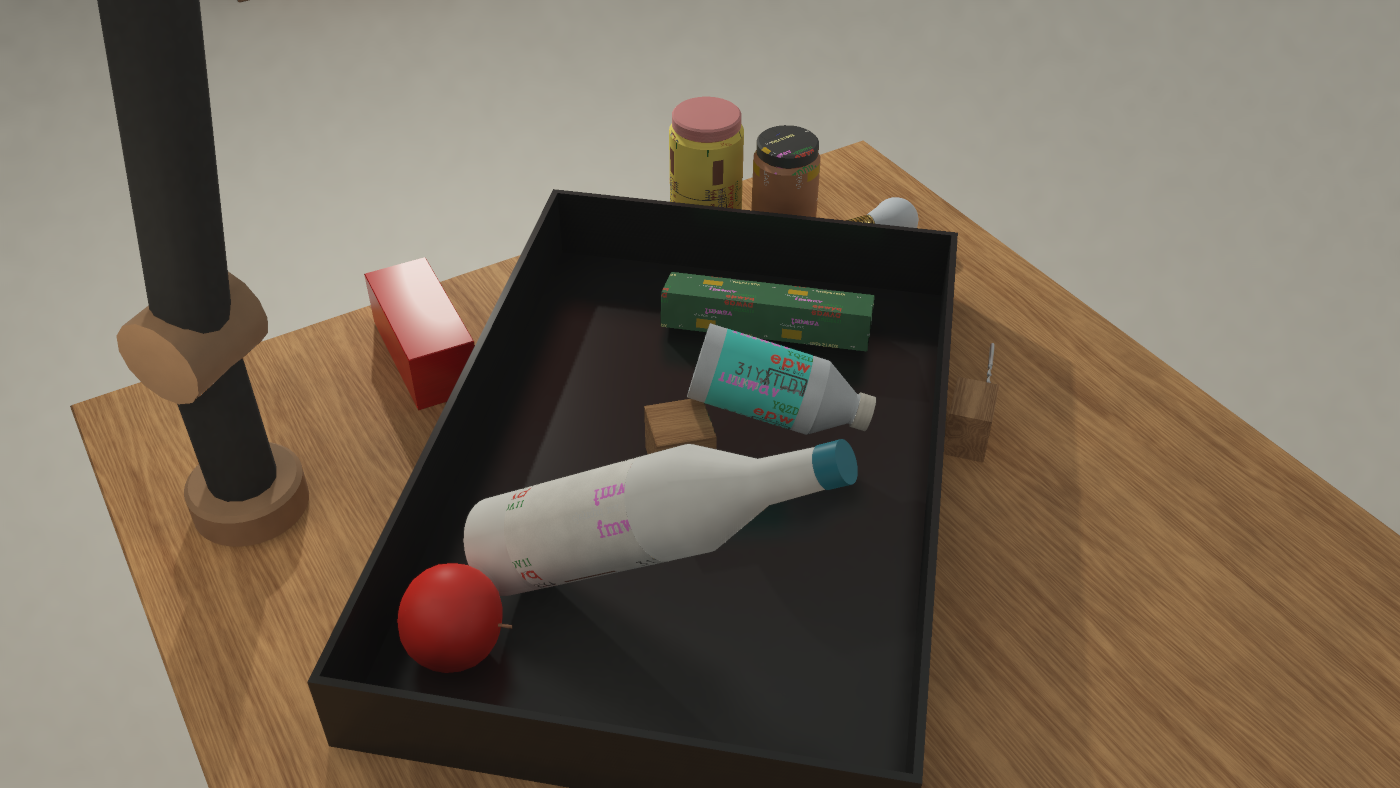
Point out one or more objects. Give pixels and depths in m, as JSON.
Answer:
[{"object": "box", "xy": [419, 329], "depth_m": 1.134}, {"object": "bottle", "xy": [775, 384], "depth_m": 1.032}]

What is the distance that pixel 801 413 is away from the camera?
1037mm

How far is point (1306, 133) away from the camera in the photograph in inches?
107.12

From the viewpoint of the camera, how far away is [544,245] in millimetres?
1248

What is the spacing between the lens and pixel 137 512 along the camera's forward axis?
1049 millimetres

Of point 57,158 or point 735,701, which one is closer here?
point 735,701

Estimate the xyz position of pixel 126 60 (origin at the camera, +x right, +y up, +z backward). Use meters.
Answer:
(-0.330, 0.192, -0.736)

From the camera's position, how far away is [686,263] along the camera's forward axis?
1.299 meters

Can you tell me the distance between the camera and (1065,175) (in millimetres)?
2594

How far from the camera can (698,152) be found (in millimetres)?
1276

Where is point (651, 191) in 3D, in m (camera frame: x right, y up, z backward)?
(-0.097, 0.403, -2.545)

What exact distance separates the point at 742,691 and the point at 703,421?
0.778ft

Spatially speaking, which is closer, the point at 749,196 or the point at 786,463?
the point at 786,463

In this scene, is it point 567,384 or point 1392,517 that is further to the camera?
point 1392,517

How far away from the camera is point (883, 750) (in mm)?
882

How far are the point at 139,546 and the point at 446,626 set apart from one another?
311 millimetres

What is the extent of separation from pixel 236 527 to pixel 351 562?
0.093m

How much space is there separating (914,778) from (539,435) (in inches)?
18.58
